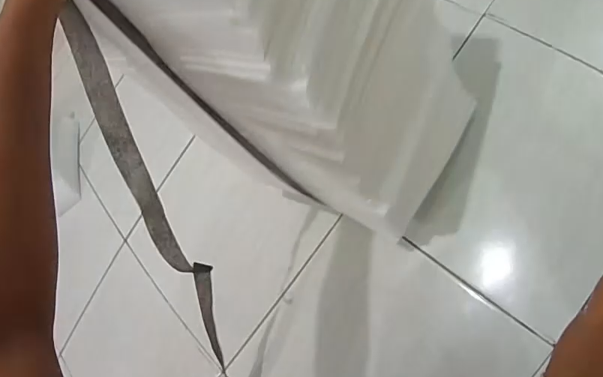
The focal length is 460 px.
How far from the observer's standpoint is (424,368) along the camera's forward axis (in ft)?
2.073

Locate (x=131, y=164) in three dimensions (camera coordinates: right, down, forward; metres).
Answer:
(-0.186, -0.023, 0.479)

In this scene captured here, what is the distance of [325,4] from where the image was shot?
33.1 cm

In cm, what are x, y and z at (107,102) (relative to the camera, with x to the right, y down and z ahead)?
(-19.5, -8.2, 42.5)

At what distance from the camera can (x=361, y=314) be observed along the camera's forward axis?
0.701m

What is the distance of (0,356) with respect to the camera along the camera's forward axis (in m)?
0.220

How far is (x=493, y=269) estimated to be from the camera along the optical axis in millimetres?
643

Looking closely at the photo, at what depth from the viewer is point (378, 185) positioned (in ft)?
1.709

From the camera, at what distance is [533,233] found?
631 millimetres

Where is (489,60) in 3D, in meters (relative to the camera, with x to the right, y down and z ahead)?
(0.313, -0.211, 0.701)

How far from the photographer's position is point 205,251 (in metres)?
0.877

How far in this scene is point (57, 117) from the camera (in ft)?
4.042
